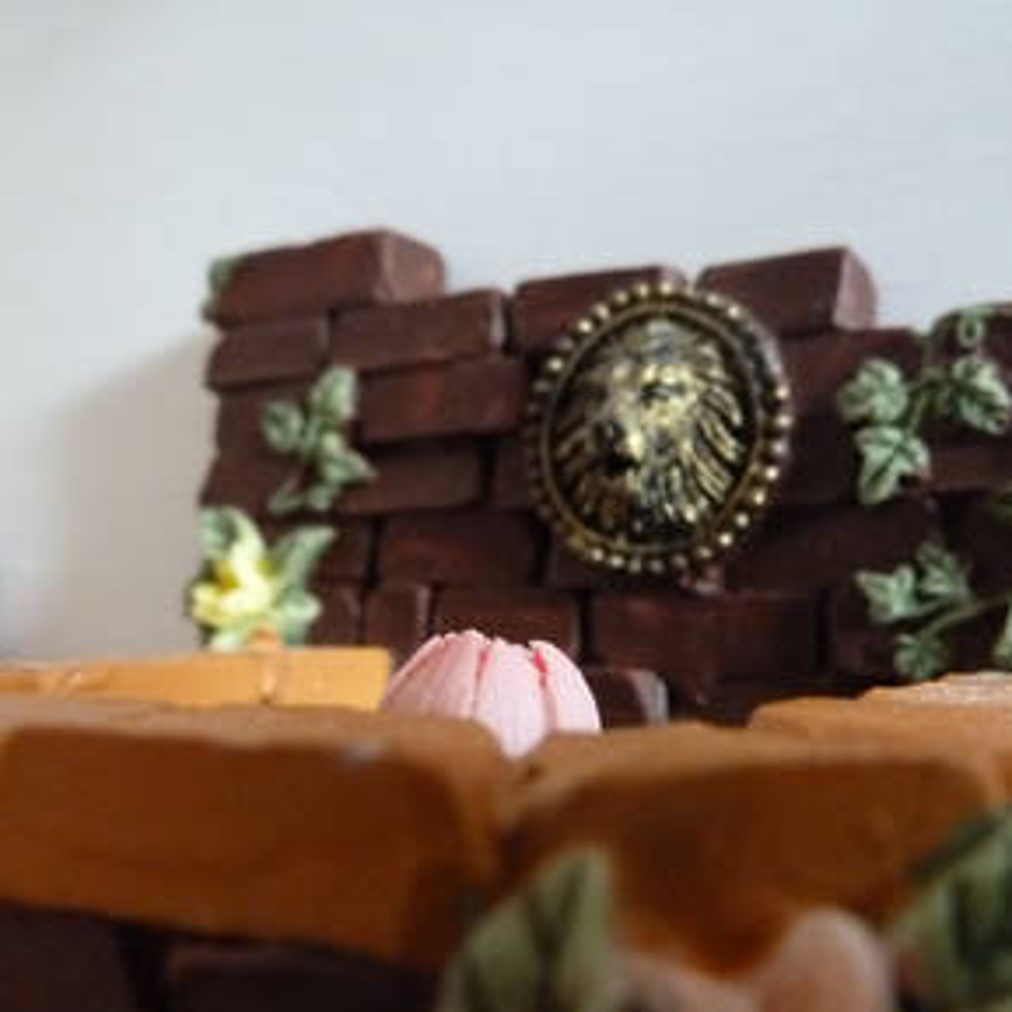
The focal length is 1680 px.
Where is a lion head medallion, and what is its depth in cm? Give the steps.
Position in the image: (656, 428)
Opposite edges: (614, 569), (698, 292)
Apparent size = √((698 - 614)² + (569 - 292)²) = 289 px
Actual size ≈ 2.5 cm
Distance = focal length · actual size / apparent size = 1680 · 2.5 / 289 = 14.5 cm
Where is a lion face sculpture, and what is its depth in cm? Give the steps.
Position in the image: (653, 435)
Opposite edges: (628, 544), (674, 320)
Apparent size = √((674 - 628)² + (544 - 320)²) = 229 px
Actual size ≈ 2.0 cm
Distance = focal length · actual size / apparent size = 1680 · 2.0 / 229 = 14.7 cm
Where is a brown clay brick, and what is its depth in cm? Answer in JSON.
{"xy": [8, 996], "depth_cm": 8.1}
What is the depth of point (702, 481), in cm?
14.3
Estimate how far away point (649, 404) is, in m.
0.14
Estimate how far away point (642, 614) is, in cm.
14.7
